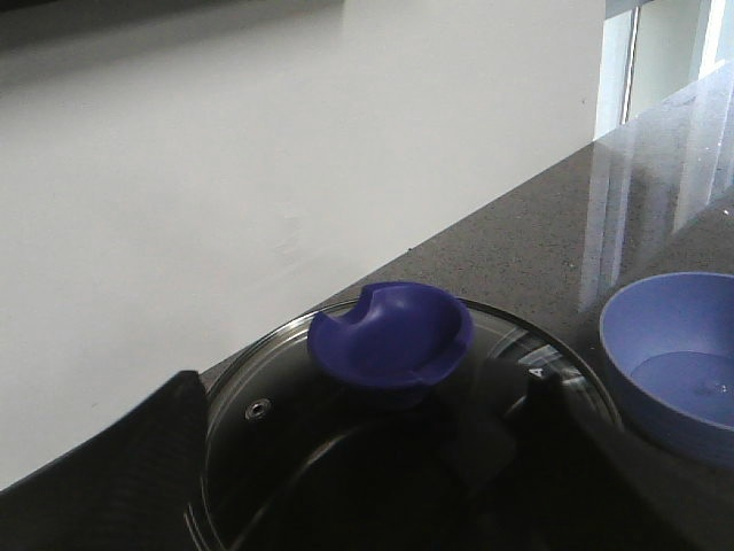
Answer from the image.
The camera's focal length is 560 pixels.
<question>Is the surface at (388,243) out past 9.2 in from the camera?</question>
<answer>yep</answer>
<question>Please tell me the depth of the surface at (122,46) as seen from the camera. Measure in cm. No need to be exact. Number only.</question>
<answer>35</answer>
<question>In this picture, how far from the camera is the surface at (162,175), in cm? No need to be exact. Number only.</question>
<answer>40</answer>
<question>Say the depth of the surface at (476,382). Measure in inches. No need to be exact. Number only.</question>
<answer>9</answer>
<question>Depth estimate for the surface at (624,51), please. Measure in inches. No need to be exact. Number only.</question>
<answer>56</answer>
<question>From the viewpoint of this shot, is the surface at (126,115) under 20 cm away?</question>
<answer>nope</answer>
